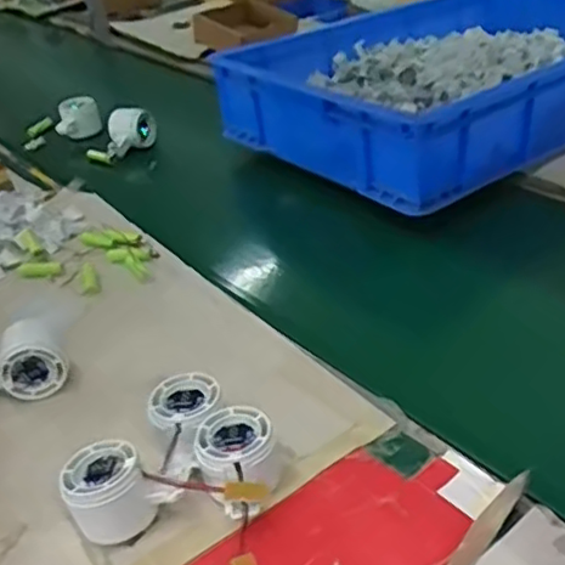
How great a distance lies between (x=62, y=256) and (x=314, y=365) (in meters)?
0.376

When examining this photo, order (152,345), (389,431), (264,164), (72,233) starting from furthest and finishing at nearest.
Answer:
1. (264,164)
2. (72,233)
3. (152,345)
4. (389,431)

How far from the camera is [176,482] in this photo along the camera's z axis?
526 mm

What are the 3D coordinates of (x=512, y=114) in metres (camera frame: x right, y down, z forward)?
(0.266, -0.194, 0.854)

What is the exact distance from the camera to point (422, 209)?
0.826 meters

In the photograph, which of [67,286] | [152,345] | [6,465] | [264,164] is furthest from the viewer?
[264,164]

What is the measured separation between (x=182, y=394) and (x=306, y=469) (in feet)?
0.370

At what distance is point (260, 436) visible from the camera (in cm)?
53.2

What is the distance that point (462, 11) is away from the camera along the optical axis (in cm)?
123.0

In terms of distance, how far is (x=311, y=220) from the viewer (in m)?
1.207

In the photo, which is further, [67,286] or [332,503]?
[67,286]

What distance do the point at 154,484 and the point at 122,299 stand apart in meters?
0.315

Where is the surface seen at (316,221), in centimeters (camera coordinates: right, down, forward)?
(5.5, -9.7, 119.2)

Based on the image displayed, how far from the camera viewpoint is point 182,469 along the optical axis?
548 millimetres

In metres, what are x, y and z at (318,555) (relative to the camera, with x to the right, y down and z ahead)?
(0.024, 0.184, 0.494)

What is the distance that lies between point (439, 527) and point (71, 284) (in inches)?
19.49

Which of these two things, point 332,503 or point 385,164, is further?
point 385,164

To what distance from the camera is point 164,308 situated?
0.787 metres

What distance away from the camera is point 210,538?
51.6 centimetres

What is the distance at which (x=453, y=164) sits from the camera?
81.9 centimetres

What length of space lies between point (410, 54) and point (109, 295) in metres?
0.624

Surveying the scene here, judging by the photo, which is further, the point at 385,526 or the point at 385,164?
the point at 385,164

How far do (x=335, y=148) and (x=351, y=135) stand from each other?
0.156ft
